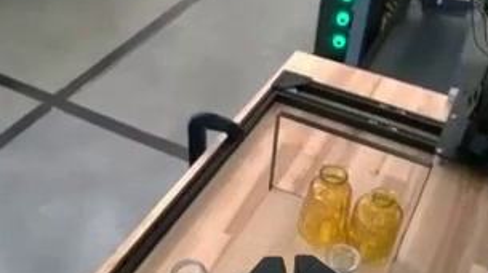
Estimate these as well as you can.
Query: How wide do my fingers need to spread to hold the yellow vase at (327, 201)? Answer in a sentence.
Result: My estimate is 5.5 cm.
